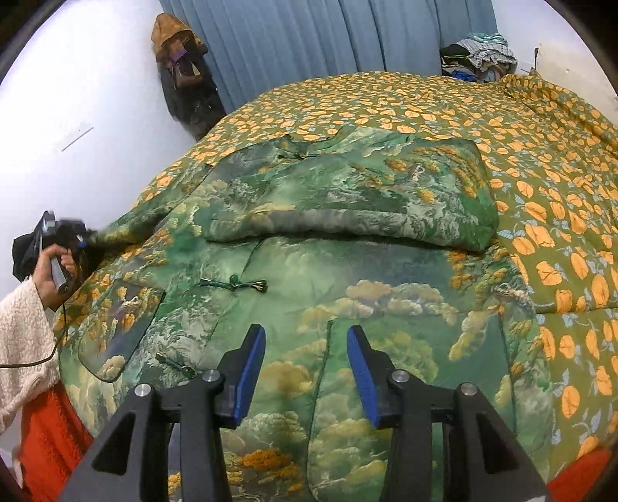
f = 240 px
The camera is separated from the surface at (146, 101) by 1442 mm.
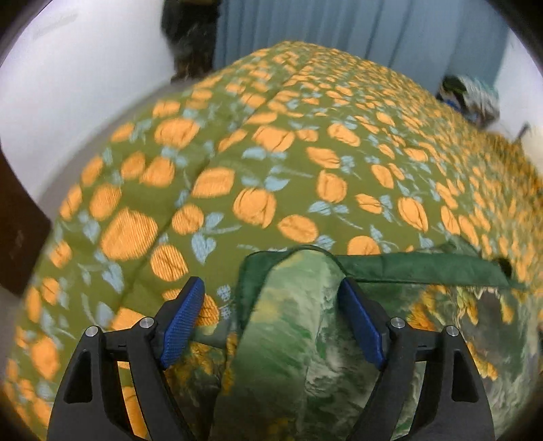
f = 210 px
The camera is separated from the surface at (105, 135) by 1019 mm.
